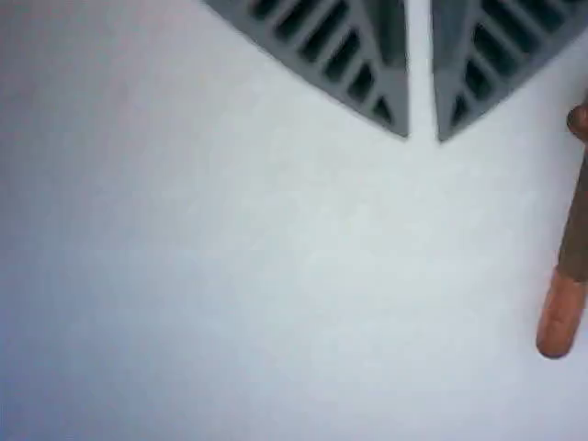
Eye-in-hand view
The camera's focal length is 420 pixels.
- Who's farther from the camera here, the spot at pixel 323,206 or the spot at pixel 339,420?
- the spot at pixel 323,206
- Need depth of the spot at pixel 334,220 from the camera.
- It's about 8.7 inches away.
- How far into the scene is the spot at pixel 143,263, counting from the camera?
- Estimated at 7.9 inches.
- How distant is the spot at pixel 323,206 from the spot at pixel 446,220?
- Approximately 2.6 inches.
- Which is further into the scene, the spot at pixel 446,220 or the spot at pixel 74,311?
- Probably the spot at pixel 446,220.
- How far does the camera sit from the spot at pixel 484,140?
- 9.9 inches or so.
